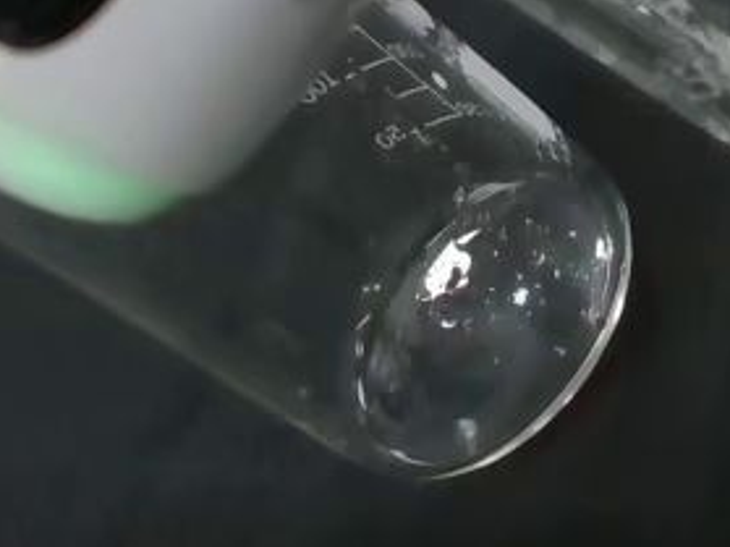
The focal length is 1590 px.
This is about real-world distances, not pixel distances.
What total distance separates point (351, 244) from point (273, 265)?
0.57 inches

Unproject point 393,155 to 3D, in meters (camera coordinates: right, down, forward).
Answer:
(0.004, -0.018, 0.237)

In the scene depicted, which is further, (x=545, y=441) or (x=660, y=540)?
(x=545, y=441)

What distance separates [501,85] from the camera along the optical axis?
9.62 inches

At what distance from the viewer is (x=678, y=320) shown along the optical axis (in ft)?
0.765

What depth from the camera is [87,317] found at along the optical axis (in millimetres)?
365

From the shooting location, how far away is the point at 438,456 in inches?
9.89

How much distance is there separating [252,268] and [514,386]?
4.6 centimetres

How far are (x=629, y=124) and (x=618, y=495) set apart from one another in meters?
0.068

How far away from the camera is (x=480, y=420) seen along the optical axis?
0.816 ft

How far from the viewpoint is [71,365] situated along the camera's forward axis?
1.173 feet

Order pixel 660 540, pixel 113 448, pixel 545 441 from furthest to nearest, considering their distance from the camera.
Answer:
pixel 113 448 > pixel 545 441 > pixel 660 540

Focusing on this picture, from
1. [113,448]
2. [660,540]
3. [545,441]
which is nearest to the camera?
[660,540]

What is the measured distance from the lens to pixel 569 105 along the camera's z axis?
0.277 metres

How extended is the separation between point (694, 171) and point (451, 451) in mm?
57

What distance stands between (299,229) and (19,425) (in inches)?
5.91

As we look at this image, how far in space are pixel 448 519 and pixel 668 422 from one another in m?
0.040

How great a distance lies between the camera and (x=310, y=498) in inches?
10.68

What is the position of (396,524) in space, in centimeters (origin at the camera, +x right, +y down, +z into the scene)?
(0.5, 3.9, 25.3)

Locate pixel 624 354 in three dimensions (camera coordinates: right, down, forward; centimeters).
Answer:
(3.8, 1.2, 23.7)

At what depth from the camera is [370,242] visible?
0.805 ft
